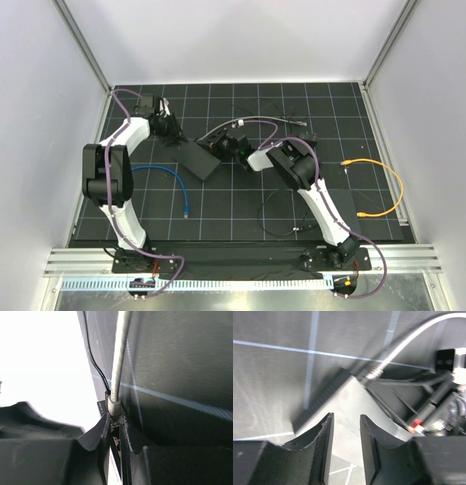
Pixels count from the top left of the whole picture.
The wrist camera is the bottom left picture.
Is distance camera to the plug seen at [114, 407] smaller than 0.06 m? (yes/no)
No
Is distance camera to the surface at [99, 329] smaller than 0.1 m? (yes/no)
No
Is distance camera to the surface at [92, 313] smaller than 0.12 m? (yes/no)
No
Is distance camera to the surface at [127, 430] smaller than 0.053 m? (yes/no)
No
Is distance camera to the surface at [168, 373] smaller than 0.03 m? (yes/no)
No
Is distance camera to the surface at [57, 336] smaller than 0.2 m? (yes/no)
No
